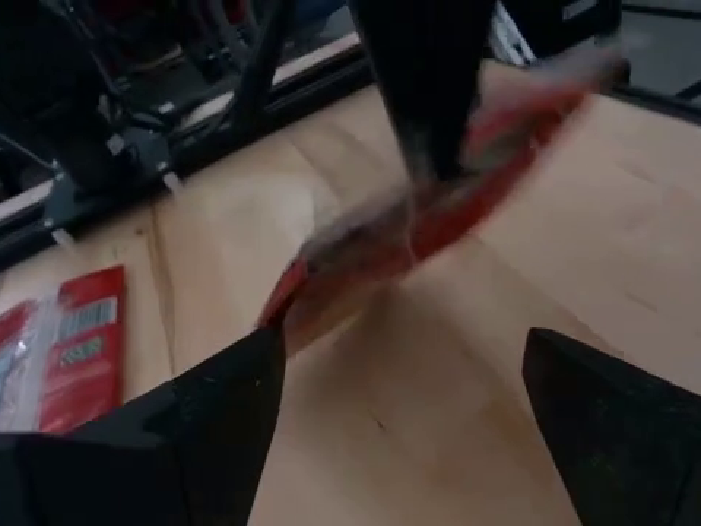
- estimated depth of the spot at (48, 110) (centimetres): 38.2
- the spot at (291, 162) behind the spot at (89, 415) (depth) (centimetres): 16.1
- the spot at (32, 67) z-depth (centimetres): 35.7
